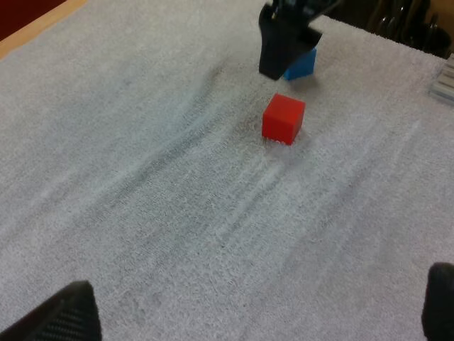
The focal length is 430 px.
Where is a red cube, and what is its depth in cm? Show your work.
Location: (283, 118)
Opposite edges: (275, 141), (289, 97)
Size in the image = √((289 − 275)² + (141 − 97)²) = 46 px
True size ≈ 5.2 cm
Depth = focal length × true size ÷ size in the image = 430 × 5.2 ÷ 46 = 48.6 cm
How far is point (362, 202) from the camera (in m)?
0.457
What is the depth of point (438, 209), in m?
0.448
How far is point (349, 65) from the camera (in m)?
0.585
